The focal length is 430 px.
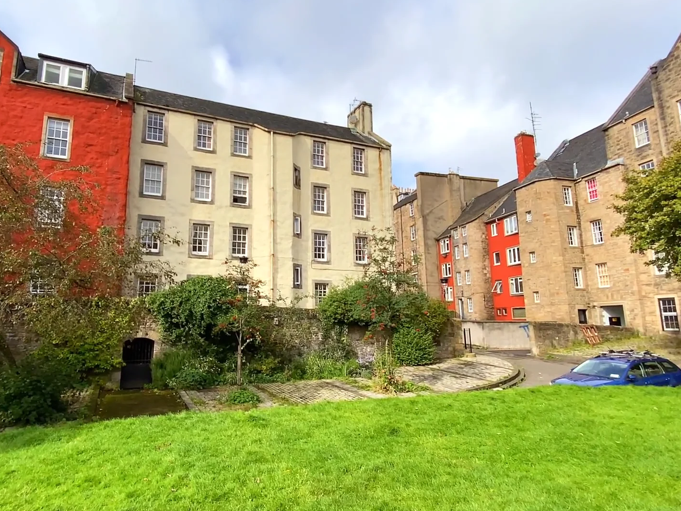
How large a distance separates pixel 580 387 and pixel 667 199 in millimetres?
12736

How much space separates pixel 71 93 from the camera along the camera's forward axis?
20.4m

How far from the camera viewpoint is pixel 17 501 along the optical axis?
14.5 feet

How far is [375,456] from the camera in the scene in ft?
20.1

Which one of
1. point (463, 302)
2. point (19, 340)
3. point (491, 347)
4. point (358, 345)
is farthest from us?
point (463, 302)

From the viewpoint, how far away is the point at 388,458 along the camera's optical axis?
6019mm

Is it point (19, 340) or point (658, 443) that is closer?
point (658, 443)

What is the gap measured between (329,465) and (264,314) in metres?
10.8

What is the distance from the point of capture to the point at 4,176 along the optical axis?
8.99 metres

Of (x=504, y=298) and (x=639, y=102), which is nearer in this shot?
(x=639, y=102)

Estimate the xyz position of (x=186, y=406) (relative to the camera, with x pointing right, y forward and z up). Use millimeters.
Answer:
(-4392, 11750, -4292)

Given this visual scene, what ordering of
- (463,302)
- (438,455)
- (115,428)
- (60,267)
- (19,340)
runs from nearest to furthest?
(438,455)
(115,428)
(60,267)
(19,340)
(463,302)

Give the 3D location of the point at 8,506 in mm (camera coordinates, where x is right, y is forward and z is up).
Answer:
(-3600, 4298, -2718)

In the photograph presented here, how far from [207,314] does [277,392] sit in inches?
165

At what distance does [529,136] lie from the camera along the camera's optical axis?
41.7 meters

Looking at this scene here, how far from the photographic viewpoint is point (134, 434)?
7.22m

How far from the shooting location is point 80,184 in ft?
37.4

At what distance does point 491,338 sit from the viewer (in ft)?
111

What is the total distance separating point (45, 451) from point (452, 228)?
143 ft

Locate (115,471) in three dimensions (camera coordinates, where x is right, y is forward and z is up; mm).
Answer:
(-2932, 5296, -2815)

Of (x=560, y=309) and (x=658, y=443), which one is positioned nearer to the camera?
(x=658, y=443)

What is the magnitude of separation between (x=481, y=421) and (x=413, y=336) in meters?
12.5

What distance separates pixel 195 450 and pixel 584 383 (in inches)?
436
